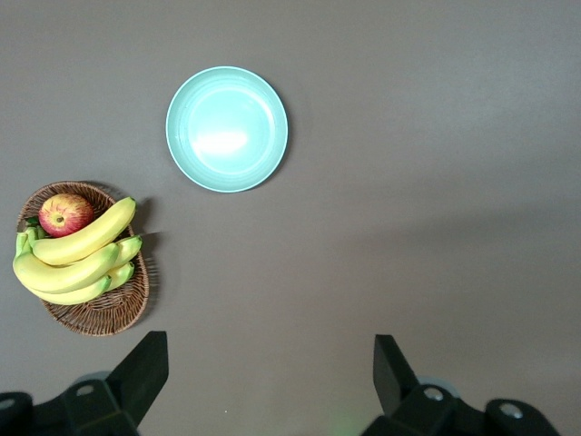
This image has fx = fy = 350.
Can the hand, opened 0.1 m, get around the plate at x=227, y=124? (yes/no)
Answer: No
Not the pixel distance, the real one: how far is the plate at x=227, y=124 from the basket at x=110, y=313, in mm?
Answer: Approximately 399 mm
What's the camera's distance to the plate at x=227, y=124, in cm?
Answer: Approximately 58.0 cm
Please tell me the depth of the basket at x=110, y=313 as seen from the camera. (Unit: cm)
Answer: Approximately 63.3 cm
